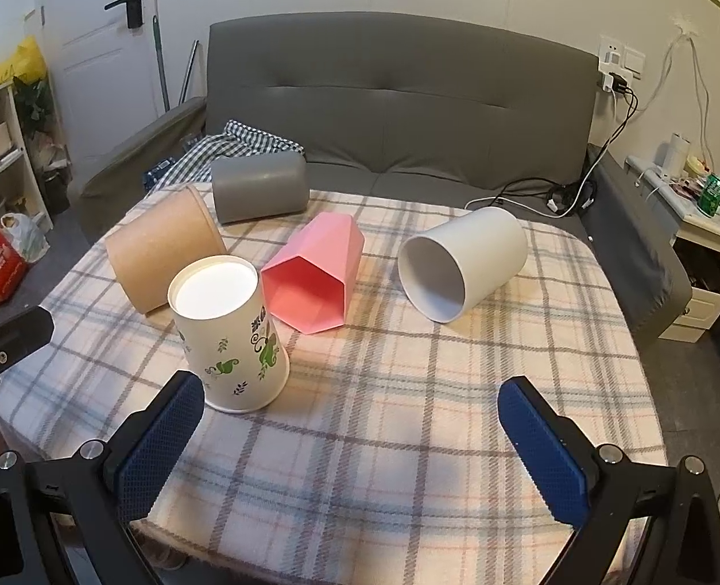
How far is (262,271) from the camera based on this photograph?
0.239 meters

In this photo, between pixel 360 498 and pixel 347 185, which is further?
pixel 347 185

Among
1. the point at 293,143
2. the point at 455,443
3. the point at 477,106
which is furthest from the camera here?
the point at 293,143

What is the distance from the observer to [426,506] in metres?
0.172

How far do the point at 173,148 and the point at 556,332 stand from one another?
3.501 feet

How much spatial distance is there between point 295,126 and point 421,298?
0.829m

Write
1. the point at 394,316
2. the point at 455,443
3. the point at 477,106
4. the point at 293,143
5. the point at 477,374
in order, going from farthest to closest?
the point at 293,143 > the point at 477,106 > the point at 394,316 > the point at 477,374 > the point at 455,443

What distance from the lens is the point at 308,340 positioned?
0.852 feet

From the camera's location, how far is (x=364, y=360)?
0.249 m

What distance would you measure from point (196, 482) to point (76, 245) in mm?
1556

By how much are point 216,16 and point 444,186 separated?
3.060 feet

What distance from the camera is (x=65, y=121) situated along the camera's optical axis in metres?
1.196

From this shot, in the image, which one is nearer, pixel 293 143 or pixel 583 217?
pixel 583 217

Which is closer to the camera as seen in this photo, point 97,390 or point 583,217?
point 97,390

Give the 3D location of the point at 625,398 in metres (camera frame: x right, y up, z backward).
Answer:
(0.215, -0.089, -0.218)

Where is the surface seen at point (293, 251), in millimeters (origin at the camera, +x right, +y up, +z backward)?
(-45, 27, -234)

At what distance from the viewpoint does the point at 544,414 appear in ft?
0.260

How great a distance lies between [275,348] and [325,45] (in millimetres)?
900

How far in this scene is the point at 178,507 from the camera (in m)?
0.158

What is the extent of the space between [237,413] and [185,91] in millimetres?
1222

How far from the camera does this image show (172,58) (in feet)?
3.090

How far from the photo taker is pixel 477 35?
26.84 inches

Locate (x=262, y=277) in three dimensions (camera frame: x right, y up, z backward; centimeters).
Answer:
(-6.8, 1.0, -24.2)
